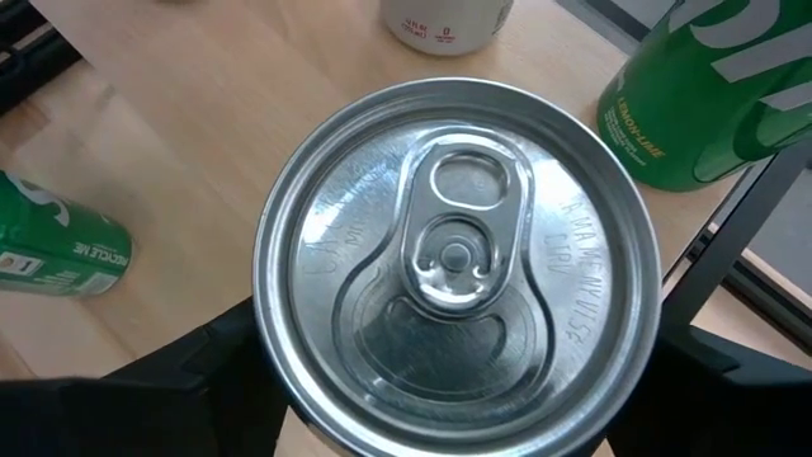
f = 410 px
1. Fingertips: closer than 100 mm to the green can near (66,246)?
No
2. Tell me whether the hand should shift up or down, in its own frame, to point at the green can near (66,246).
Down
